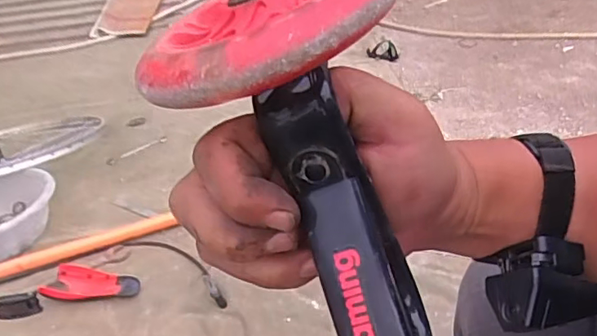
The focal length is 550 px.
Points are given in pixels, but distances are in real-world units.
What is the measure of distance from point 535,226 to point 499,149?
0.147 feet

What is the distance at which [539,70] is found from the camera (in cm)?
181.1

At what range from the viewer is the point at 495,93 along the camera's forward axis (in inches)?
68.64

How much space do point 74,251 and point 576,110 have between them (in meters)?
1.395

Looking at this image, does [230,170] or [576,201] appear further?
[576,201]

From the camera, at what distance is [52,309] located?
4.011ft

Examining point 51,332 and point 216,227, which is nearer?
point 216,227

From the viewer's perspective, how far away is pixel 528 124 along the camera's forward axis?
59.36 inches

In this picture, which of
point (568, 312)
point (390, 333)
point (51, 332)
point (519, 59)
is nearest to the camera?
point (390, 333)

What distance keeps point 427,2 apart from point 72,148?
184.4 cm

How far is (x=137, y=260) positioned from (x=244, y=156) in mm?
1174

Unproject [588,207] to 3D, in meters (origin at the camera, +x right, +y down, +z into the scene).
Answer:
(0.157, 0.021, 0.274)

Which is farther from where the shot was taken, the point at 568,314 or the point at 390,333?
the point at 568,314

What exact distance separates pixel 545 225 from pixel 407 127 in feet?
0.359

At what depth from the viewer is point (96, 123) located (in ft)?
6.298

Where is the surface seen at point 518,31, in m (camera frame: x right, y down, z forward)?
(0.884, -0.552, 2.113)

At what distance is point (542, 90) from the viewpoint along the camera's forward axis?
5.538 feet

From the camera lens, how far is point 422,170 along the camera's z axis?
0.230m

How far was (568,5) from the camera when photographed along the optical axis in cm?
222.0

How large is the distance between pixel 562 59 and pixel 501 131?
0.553 metres

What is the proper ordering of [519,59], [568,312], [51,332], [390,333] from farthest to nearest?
[519,59] → [51,332] → [568,312] → [390,333]

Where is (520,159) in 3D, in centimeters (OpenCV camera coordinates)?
(11.7, -0.5, 27.4)

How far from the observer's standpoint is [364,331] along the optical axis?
0.682 feet
